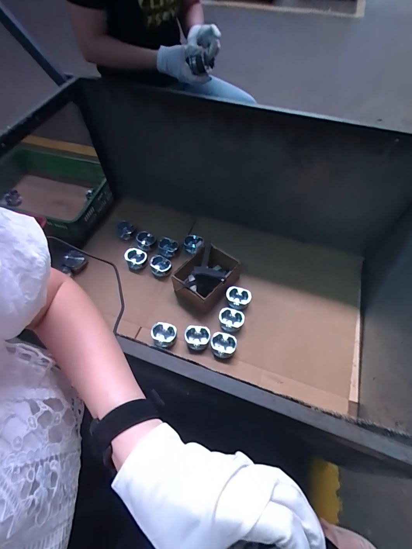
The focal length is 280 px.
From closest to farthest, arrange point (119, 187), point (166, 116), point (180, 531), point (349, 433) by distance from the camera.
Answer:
1. point (180, 531)
2. point (349, 433)
3. point (166, 116)
4. point (119, 187)

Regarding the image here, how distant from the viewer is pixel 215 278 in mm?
904

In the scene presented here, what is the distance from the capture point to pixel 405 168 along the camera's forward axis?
748mm

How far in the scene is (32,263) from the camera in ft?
0.745

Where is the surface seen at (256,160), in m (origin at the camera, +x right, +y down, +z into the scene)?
(0.175, -0.395, 0.970)

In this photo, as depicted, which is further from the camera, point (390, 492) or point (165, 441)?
point (390, 492)

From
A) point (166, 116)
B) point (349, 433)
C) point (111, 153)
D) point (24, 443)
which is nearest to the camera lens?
point (24, 443)

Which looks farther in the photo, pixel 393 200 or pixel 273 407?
pixel 393 200

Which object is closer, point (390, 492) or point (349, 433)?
point (349, 433)

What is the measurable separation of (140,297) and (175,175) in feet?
1.583

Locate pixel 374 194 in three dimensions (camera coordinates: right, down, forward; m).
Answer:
(0.507, -0.239, 0.842)

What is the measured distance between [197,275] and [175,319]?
170 millimetres

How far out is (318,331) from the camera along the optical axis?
3.221 feet

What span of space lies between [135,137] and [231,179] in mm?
392

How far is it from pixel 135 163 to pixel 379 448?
39.85 inches

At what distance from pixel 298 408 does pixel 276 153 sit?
0.796 metres

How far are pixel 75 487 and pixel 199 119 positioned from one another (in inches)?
33.40

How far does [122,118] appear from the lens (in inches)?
33.57

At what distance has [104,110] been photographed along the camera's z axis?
0.827 m

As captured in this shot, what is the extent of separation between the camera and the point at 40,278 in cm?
23.0

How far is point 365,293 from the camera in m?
0.981

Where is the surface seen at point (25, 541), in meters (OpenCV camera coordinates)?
(-0.142, 0.210, 0.220)

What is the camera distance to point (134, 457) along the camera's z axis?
0.725 feet
